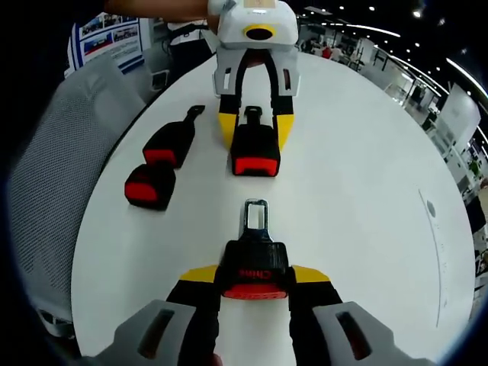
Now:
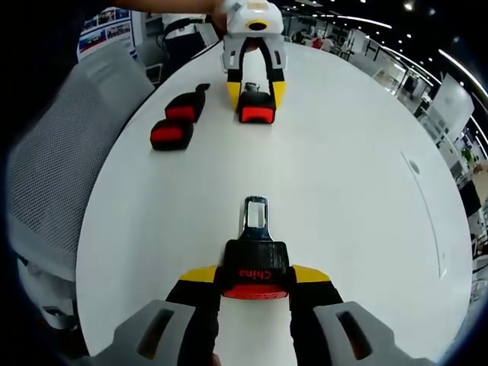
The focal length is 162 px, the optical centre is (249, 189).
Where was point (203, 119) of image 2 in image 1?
[190, 159]
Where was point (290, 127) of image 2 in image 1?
[297, 177]
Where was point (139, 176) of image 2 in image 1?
[118, 236]
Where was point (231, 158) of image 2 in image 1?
[218, 229]
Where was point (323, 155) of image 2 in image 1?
[334, 219]
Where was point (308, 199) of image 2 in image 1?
hidden
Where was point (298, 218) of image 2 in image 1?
hidden
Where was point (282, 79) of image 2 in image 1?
[290, 112]
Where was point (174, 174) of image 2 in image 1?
[153, 242]
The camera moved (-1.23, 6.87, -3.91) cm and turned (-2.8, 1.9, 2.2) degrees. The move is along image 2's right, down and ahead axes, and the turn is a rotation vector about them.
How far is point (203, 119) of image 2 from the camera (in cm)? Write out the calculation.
Match in image 1: (190, 159)
Lens distortion: too large to triangulate
Depth ≈ 22.8 cm
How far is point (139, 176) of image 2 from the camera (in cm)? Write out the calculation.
Match in image 1: (118, 236)
Lens distortion: too large to triangulate
Depth ≈ 16.9 cm
